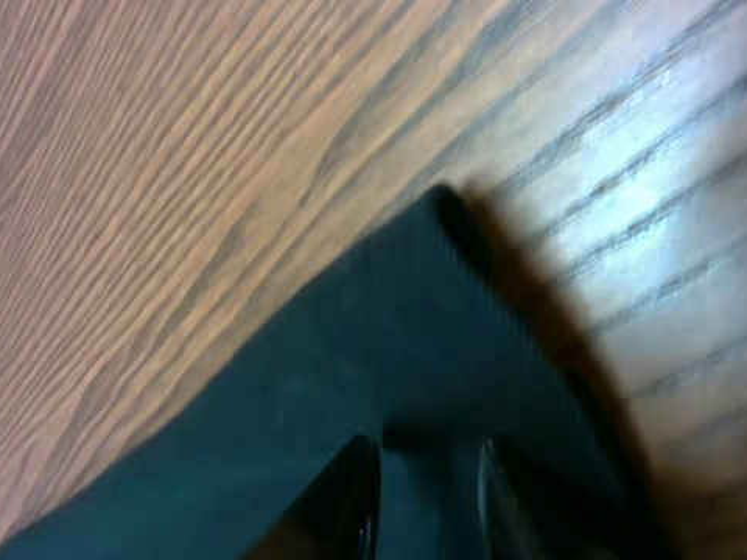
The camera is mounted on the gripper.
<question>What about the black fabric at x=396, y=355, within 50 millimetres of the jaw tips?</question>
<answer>Yes.</answer>
